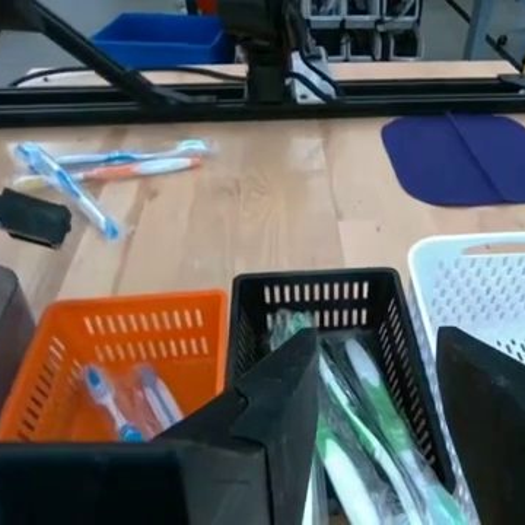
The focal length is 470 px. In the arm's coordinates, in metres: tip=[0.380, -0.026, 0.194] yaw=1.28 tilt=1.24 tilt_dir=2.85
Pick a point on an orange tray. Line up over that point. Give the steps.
Orange tray: at (155, 328)
Going straight down, the gripper lands: below the picture
Gap right in the picture: about -0.126 m
Gap up in the picture: about 0.139 m
Picture right, in the arm's axes = (cos(yaw), sin(yaw)) = (cos(1.28), sin(1.28)) = (0.287, 0.958)
Picture up, in the arm's axes = (-sin(yaw), cos(yaw)) = (-0.958, 0.287)
Move = gap right * picture right + gap up * picture up = -0.126 * (0.287, 0.958) + 0.139 * (-0.958, 0.287) = (-0.169, -0.081) m
Target = tip + move = (0.380, -0.026) + (-0.169, -0.081) = (0.211, -0.107) m
Distance to move = sqrt((-0.169)^2 + (-0.081)^2) = 0.187 m
Lined up before moving (within 0.02 m)? 0.187 >= 0.02, so no
